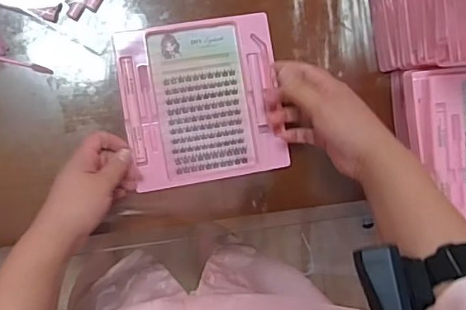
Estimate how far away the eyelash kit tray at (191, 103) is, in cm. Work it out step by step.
Opposite edges: (188, 22), (213, 181)
Real span ≈ 19.7 cm
Apparent span = √((213 - 188)² + (181 - 22)²) = 161 px
Focal length ≈ 500 px
Distance from the camera = focal length × real span / apparent span = 500 × 19.7 / 161 = 61.2 cm
